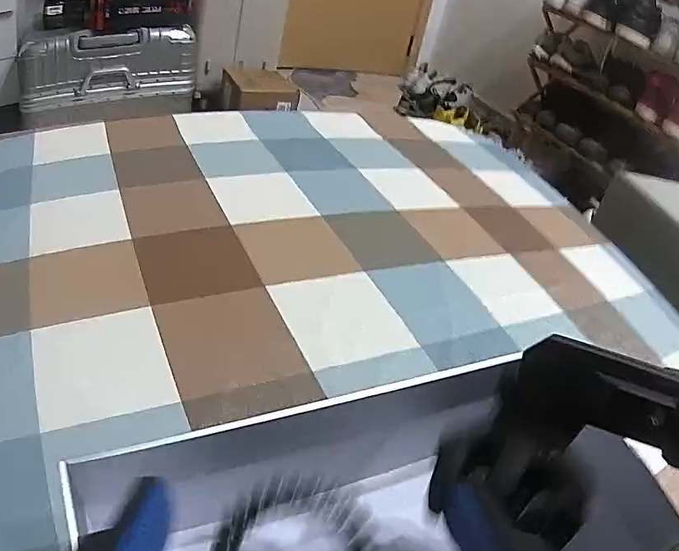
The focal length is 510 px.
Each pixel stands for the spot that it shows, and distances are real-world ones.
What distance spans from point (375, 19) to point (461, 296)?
221.4 centimetres

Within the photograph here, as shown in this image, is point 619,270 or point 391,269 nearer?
point 391,269

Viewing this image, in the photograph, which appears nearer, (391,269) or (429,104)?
(391,269)

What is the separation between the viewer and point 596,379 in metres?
0.112

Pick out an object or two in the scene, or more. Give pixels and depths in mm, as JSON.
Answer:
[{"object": "shallow grey box", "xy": [113, 481], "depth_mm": 121}, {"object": "shoe rack", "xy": [639, 55], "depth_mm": 1250}, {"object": "dark flat lid", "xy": [630, 522], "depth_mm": 149}, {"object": "silver suitcase", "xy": [109, 67], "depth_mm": 1130}]

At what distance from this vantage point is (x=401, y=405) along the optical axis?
16.1 cm

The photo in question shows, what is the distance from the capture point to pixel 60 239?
0.275 meters

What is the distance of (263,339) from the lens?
246 millimetres

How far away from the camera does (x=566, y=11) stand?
4.389 ft

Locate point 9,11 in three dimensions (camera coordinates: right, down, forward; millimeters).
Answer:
(-901, -805, 1072)

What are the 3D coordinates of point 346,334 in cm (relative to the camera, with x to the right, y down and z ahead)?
(0.4, 3.0, 26.1)

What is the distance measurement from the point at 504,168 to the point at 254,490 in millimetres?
447

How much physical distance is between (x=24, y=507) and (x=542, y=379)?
7.24 inches

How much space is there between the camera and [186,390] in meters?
0.211

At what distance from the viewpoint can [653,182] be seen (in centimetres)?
51.0

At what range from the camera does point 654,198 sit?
0.458 metres

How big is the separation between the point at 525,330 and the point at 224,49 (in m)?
1.443

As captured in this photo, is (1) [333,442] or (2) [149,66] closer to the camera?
(1) [333,442]
